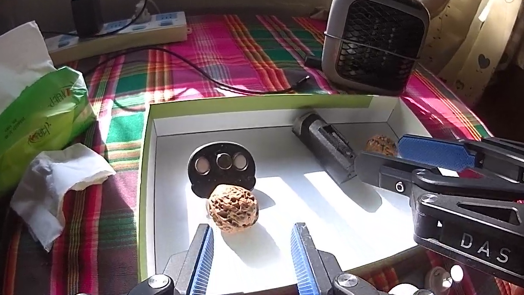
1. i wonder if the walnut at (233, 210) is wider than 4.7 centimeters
No.
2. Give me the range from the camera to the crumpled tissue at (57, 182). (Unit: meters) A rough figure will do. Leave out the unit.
0.15
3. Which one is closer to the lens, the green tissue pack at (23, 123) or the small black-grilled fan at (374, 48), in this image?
green tissue pack
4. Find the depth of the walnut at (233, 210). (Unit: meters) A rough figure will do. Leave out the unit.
0.15
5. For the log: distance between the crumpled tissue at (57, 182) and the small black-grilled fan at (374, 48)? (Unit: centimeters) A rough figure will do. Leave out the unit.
32
